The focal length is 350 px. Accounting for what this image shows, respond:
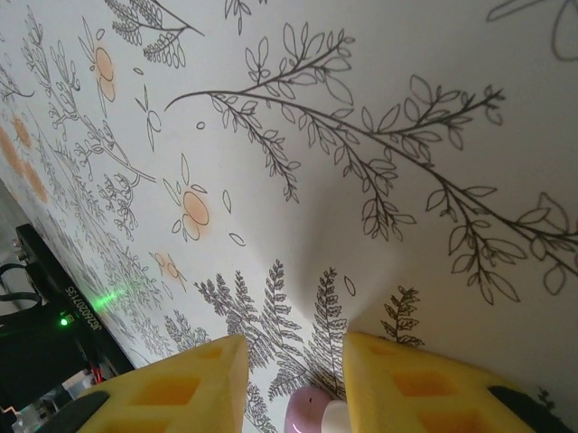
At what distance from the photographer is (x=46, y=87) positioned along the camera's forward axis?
0.158 m

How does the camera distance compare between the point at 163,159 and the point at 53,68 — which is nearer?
the point at 163,159

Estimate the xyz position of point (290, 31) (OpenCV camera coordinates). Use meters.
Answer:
(0.000, -0.036, 0.068)

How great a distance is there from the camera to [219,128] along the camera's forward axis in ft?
0.302

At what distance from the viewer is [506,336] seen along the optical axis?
0.209 ft

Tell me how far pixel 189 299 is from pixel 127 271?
2.25 inches

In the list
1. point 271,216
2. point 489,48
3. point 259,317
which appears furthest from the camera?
point 259,317

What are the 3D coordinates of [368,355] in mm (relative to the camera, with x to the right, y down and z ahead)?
(17, 30, 76)

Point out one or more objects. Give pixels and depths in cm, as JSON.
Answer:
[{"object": "green light", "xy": [64, 322], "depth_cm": 27.3}]

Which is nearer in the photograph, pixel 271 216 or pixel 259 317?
pixel 271 216

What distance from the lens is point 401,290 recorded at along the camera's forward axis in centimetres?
7.5

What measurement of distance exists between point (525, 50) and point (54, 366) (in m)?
0.340

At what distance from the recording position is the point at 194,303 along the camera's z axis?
0.145m

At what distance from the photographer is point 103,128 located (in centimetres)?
13.7

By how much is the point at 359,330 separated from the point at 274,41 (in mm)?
69

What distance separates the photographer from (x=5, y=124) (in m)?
0.228

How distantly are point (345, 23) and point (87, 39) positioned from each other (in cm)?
10.1

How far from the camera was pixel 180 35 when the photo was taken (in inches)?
3.46
